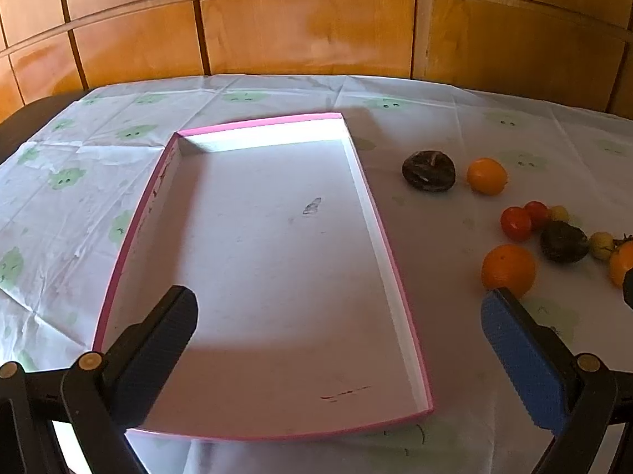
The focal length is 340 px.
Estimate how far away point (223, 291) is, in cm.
21.6
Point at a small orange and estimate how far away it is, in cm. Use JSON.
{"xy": [509, 265], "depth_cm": 20.2}
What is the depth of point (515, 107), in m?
0.454
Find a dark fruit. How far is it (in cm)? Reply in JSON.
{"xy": [425, 169], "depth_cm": 29.8}
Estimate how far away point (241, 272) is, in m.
0.230
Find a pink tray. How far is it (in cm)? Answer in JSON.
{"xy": [259, 215], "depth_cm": 27.5}
